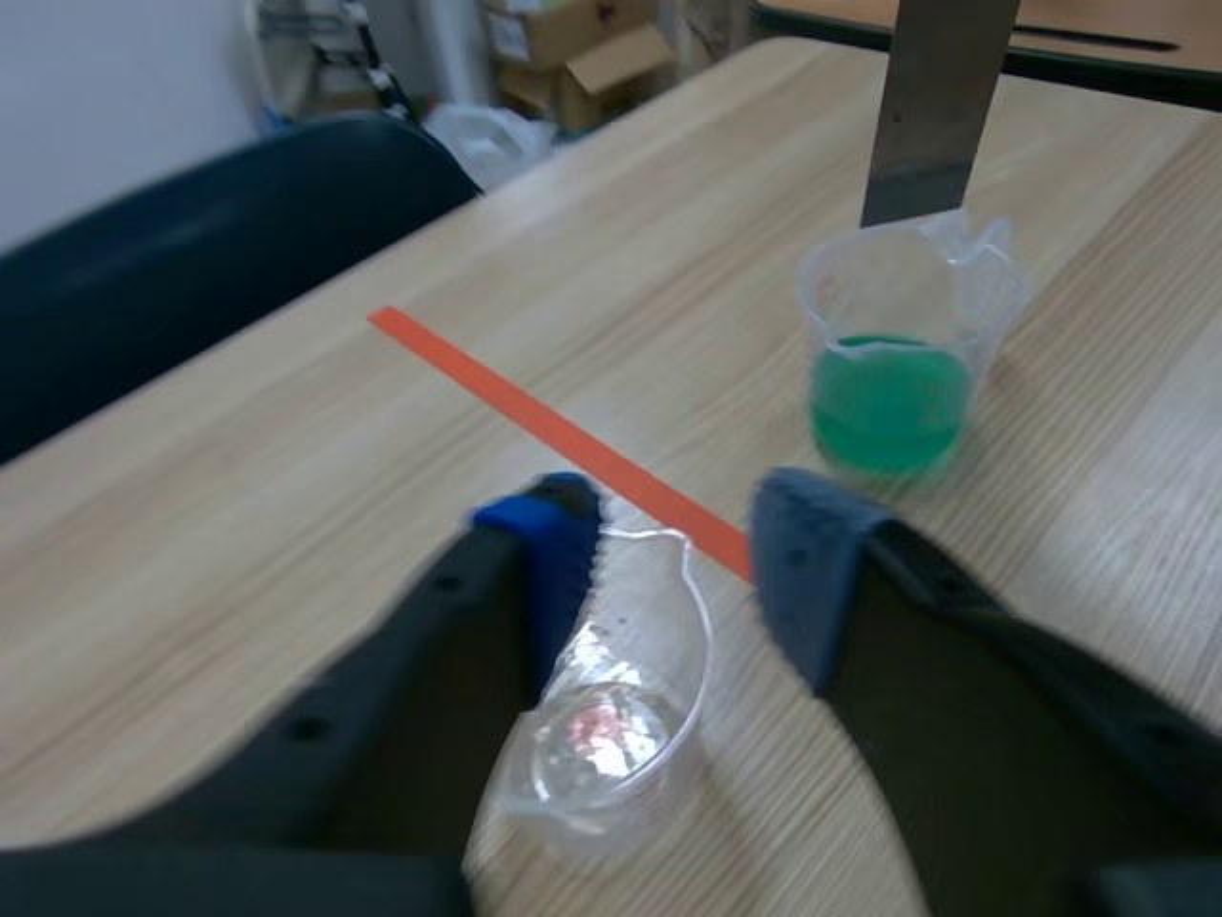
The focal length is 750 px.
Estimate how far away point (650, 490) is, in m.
0.38
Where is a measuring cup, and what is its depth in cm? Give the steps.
Location: (913, 300)
Edge pixels: (906, 222), (933, 467)
Apparent span = sqrt((933 - 906)^2 + (467 - 222)^2) = 246 px
Real span: about 11.5 cm
Distance = focal length * real span / apparent span = 750 * 11.5 / 246 = 35.1 cm
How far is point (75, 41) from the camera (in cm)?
121.2
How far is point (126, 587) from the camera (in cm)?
37.7
